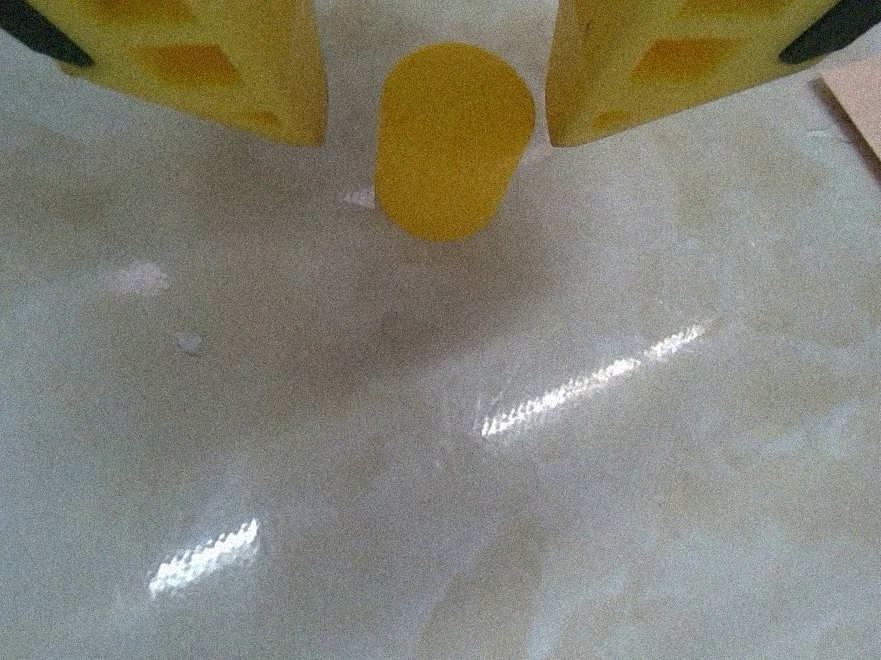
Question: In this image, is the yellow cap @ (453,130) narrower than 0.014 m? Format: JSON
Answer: {"estimate": false}

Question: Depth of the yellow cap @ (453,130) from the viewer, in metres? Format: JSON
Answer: {"estimate_m": 0.084}

